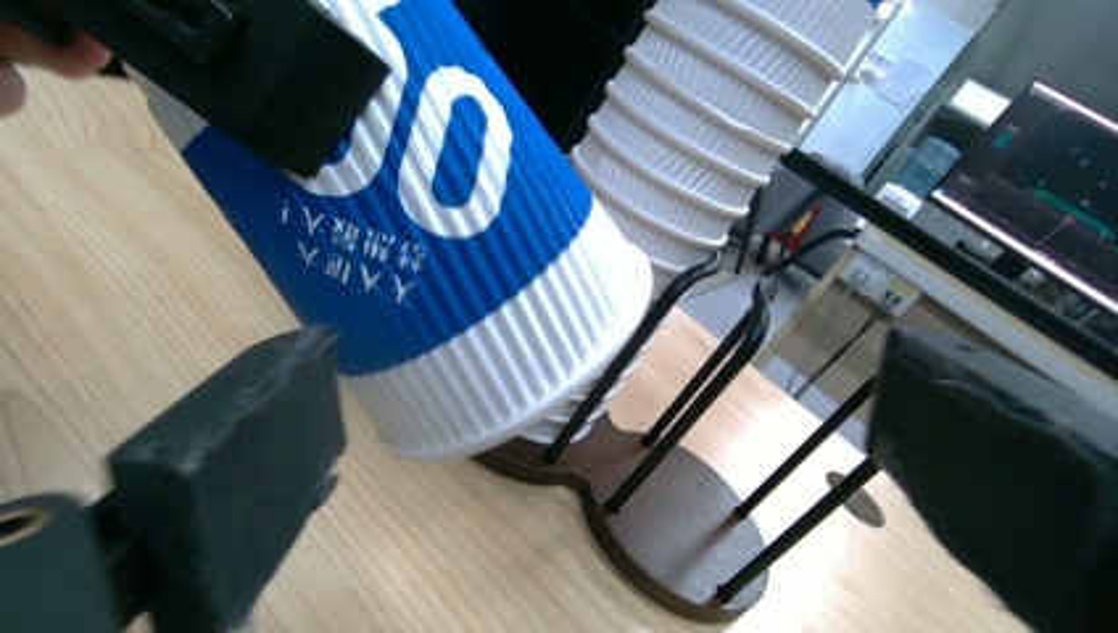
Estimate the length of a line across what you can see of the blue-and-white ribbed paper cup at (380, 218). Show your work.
Real span ≈ 5.4 cm
Edges: (280, 290), (530, 113)
Apparent span = sqrt((530 - 280)^2 + (290 - 113)^2) = 306 px
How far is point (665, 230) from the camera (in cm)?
22.3
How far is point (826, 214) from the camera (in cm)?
360.1
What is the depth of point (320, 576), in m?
0.194
